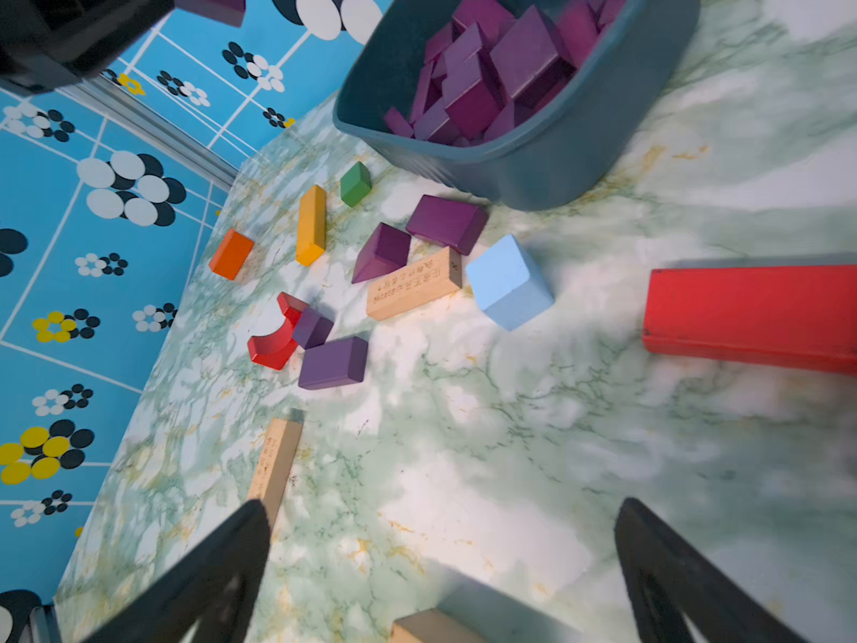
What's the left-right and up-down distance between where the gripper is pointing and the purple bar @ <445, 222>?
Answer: Before approaching the purple bar @ <445, 222>, the arm must first move 0.007 meters to the right and 0.033 meters up.
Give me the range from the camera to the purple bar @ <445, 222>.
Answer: Seen from the camera, the purple bar @ <445, 222> lies at a depth of 0.237 meters.
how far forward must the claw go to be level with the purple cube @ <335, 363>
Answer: Along where the gripper points, the separation between its tips and the purple cube @ <335, 363> is 0.150 meters.
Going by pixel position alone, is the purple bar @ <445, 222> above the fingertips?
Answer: Yes.
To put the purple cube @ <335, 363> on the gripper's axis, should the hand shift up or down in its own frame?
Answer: For pointing at the purple cube @ <335, 363>, the required vertical shift in the gripper's frame is down.
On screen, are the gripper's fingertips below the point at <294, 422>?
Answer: Yes.
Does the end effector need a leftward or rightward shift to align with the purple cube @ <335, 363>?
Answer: To grasp the purple cube @ <335, 363>, the jaws have to slide left.
